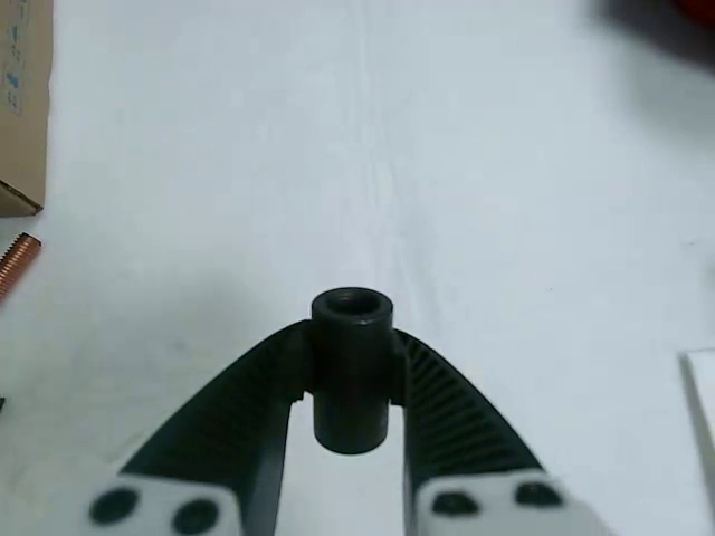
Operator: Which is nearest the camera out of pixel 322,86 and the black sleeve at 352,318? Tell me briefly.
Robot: The black sleeve at 352,318 is in front.
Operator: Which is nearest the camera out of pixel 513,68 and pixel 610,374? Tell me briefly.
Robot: Pixel 610,374 is in front.
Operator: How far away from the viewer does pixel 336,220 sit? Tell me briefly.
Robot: It's 22.0 centimetres away.
